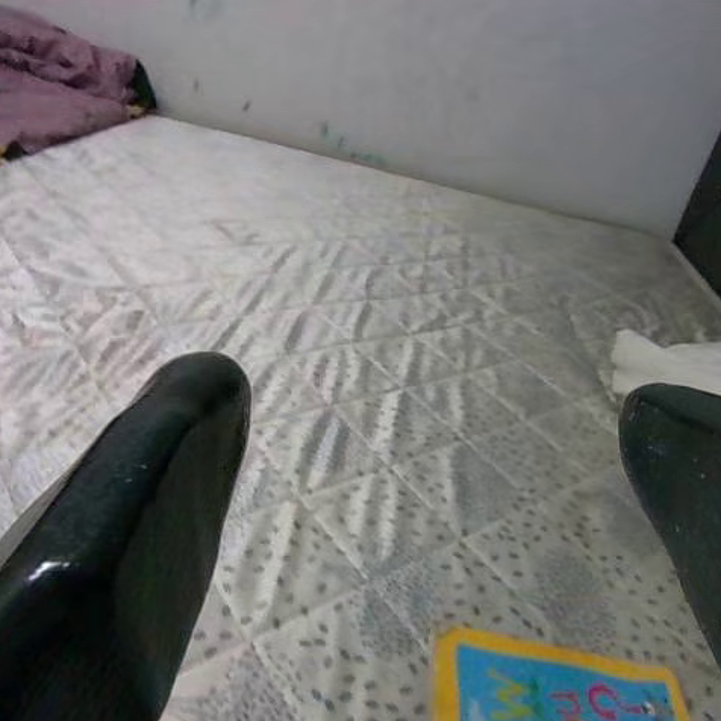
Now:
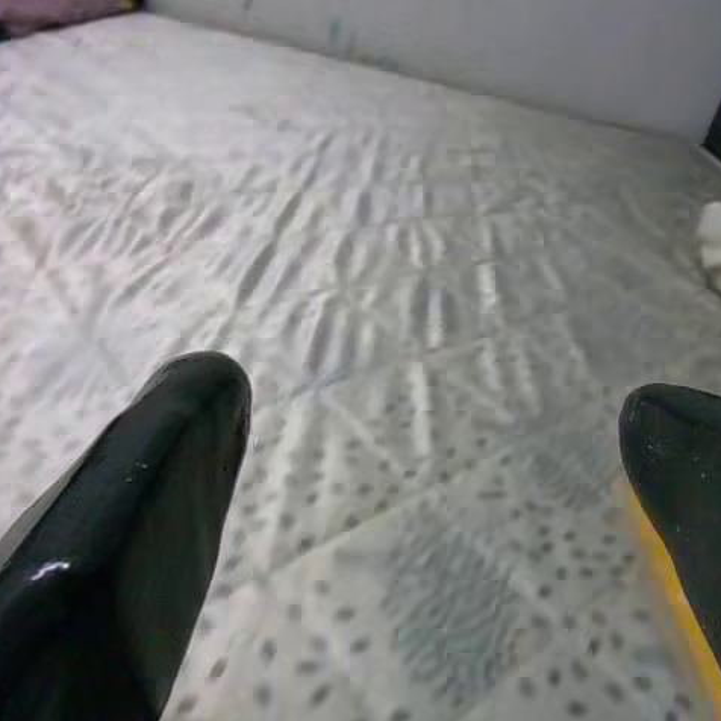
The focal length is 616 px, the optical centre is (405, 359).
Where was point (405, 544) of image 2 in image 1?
[218, 692]
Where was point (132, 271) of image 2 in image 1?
[61, 412]
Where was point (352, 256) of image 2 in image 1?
[265, 389]
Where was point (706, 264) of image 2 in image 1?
[614, 388]
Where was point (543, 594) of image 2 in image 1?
out of view
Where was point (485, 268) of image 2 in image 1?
[391, 398]
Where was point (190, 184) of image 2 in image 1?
[140, 313]
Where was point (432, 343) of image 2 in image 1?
[312, 482]
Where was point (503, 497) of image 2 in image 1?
[324, 646]
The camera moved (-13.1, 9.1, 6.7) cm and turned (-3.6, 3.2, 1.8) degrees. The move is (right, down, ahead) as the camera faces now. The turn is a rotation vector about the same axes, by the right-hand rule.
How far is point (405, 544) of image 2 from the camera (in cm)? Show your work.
Match in image 1: (218, 692)
Lens distortion: small
With the camera's turn undone = (218, 692) rotated by (3.6, -3.2, -1.8) degrees = (196, 655)
Disparity in x = 196 − 405 = -209 px
Pixels from centre = 196 − 405 = -209 px
Depth = (focal length × move right − pixels from centre × move ahead) / disparity = (616 × (-13.1) − (-209) × 6.7) / (-209) = (-8069.6 − (-1400.3)) / (-209) = -6669.3 / (-209) = 31.9 cm
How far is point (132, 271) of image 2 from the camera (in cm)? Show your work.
Match in image 1: (61, 412)
Lens distortion: small
With the camera's turn undone = (61, 412) rotated by (3.6, -3.2, -1.8) degrees = (17, 386)
Disparity in x = 17 − 132 = -115 px
Pixels from centre = 17 − 405 = -388 px
Depth = (focal length × move right − pixels from centre × move ahead) / disparity = (616 × (-13.1) − (-388) × 6.7) / (-115) = (-8069.6 − (-2599.6)) / (-115) = -5470 / (-115) = 47.6 cm
